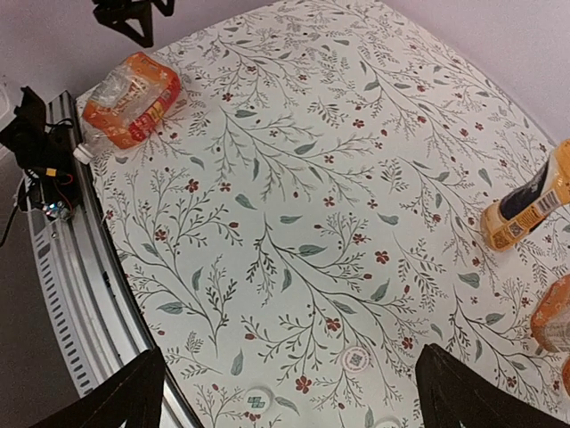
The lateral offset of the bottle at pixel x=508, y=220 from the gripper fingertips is 9.8 in to the right.
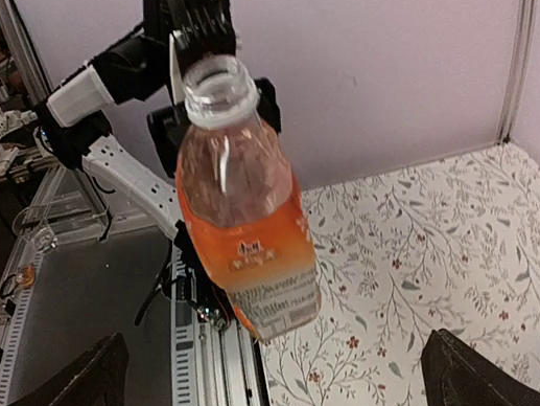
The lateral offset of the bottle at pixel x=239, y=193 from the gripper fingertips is 0.5 in to the left.
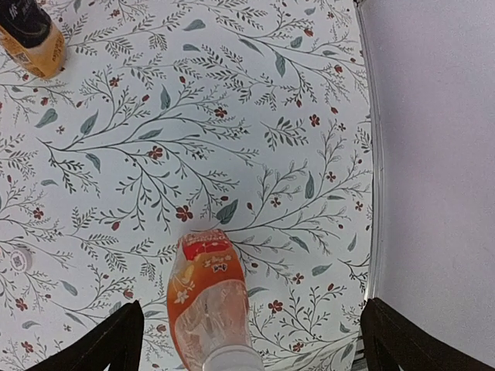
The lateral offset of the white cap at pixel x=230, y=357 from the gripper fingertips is 0.4 in to the left.
